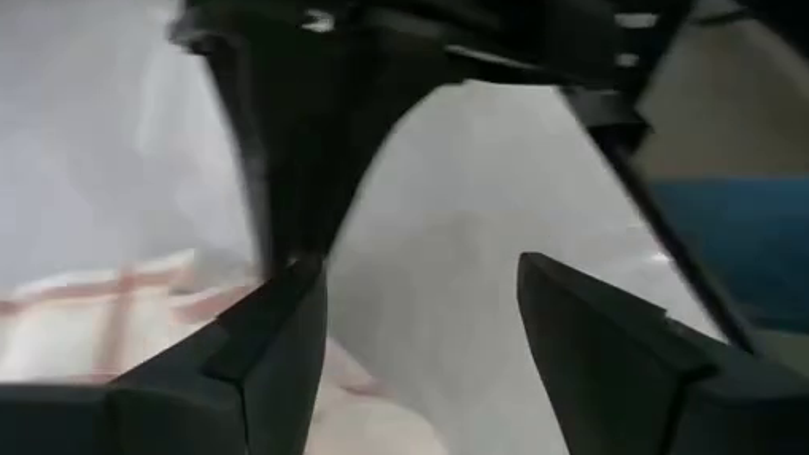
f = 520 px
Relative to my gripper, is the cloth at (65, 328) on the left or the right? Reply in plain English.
Compared with the jaws, the cloth at (65, 328) is off to the left.

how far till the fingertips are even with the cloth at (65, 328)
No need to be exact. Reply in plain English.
The along-axis distance from the fingertips to the cloth at (65, 328) works out to 6 cm.

